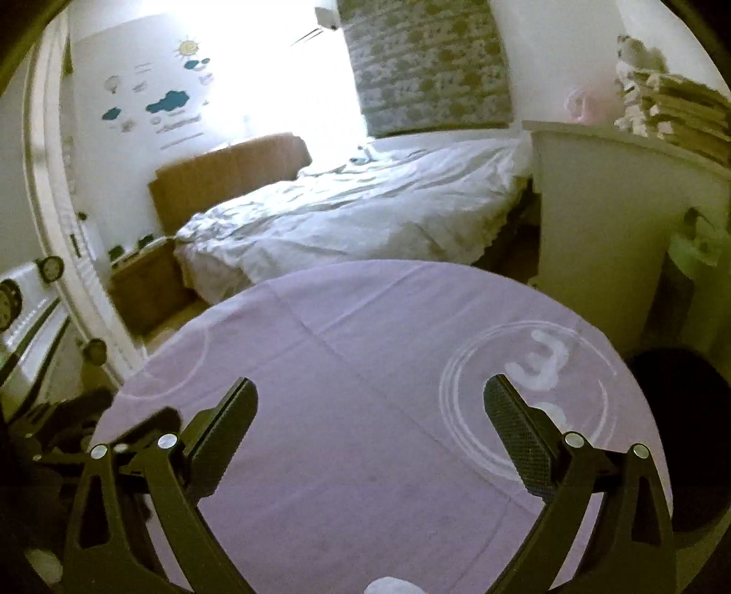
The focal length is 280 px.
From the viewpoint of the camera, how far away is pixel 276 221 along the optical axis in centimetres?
128.6

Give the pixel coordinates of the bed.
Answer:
(366,201)

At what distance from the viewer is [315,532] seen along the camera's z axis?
0.429 feet

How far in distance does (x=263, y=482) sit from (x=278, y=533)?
43 millimetres

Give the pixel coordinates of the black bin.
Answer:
[681,411]

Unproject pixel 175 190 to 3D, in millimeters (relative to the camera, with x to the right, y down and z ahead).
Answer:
(-1568, -927, 1775)

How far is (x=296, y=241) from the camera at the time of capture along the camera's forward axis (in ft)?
2.439

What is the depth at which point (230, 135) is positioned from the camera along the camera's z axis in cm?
209.7

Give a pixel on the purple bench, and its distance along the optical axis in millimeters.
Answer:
[366,411], 209 millimeters

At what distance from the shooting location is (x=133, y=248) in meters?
1.656

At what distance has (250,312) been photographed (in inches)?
14.20

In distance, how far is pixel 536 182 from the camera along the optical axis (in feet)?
1.830

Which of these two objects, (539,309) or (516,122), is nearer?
(539,309)

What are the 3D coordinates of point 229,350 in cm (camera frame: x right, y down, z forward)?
(-16.4, 5.4, 30.4)

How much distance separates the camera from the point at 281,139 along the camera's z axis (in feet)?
7.767

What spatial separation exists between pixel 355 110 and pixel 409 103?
578mm

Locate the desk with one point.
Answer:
(366,366)

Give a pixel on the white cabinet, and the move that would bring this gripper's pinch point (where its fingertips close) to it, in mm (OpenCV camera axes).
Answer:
(603, 215), offset (546, -243, 331)

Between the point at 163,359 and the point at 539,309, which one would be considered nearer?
the point at 539,309

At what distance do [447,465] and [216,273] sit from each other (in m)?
1.291

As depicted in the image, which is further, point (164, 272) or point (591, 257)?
point (164, 272)

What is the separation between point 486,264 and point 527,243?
27.91 inches
